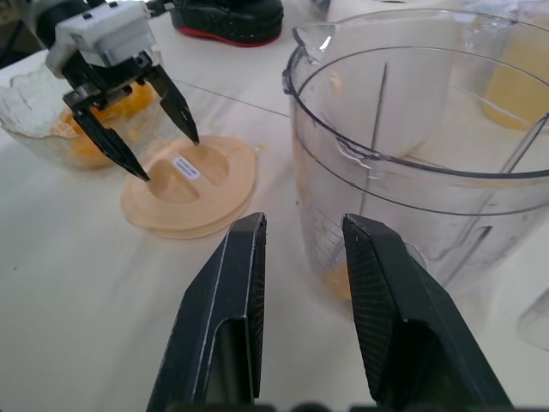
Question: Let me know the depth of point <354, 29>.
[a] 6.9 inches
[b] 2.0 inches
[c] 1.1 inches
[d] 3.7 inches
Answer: [a] 6.9 inches

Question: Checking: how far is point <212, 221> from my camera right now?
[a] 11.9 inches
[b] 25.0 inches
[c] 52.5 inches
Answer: [a] 11.9 inches

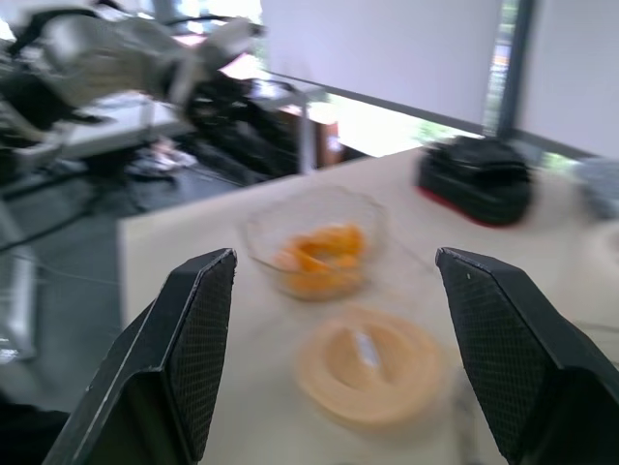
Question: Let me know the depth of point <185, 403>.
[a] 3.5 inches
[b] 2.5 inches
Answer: [b] 2.5 inches

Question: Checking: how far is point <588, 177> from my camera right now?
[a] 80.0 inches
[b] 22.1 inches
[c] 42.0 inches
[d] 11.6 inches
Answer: [b] 22.1 inches

